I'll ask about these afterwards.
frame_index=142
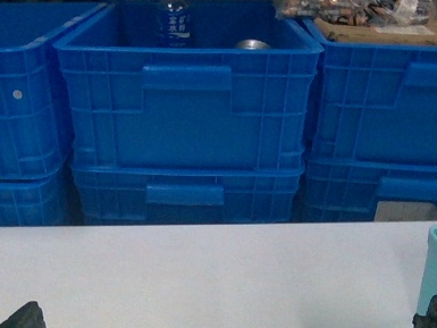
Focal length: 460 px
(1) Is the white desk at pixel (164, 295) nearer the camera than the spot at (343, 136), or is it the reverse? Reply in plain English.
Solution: The white desk at pixel (164, 295), I think.
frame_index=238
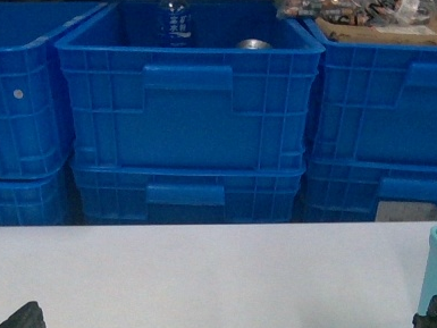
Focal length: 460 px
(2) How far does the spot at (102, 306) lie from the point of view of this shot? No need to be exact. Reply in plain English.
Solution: Its depth is about 45cm.
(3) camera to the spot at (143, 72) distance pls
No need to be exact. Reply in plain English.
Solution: 54cm from the camera.
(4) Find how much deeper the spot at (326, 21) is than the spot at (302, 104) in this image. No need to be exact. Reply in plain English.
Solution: By about 17cm.
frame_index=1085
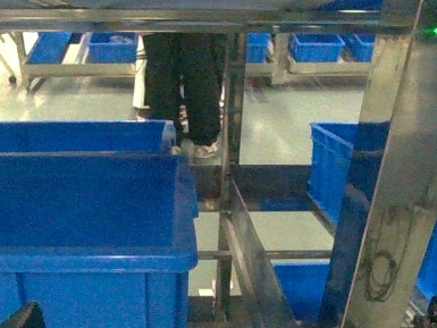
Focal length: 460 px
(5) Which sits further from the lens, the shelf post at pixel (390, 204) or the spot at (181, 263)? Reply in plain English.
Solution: The spot at (181, 263).
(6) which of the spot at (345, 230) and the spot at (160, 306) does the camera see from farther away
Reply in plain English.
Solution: Farther: the spot at (160, 306)
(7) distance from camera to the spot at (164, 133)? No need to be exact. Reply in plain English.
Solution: 89cm, roughly.
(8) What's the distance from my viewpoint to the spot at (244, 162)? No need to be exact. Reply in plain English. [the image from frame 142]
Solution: 61cm.
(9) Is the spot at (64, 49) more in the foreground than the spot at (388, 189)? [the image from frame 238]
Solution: yes
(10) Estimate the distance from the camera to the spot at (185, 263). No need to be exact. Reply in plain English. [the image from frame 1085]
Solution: I'd estimate 34cm.
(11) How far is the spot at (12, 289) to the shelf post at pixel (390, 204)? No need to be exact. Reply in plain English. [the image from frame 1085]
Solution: That's roughly 28cm.
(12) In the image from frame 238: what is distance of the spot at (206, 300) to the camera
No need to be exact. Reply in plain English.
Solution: 46cm, roughly.
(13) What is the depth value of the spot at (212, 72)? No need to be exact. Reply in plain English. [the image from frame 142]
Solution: It's 54cm away.
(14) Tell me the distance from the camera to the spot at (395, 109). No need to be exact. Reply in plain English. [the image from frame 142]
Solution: The camera is 62cm from the spot at (395, 109).
